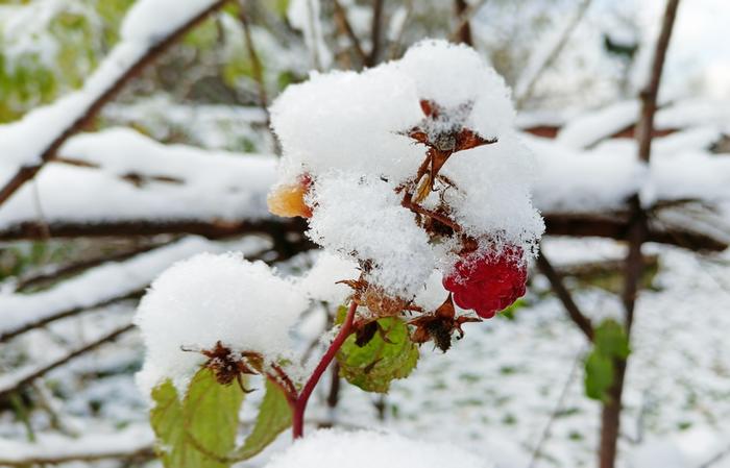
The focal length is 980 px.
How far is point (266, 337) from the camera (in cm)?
21.4
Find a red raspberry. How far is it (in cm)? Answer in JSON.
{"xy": [488, 281], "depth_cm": 19.2}
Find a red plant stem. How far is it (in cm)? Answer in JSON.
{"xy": [319, 373], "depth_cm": 20.0}
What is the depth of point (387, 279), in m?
0.179
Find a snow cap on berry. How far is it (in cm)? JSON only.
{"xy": [214, 314], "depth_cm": 21.4}
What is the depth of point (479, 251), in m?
0.188
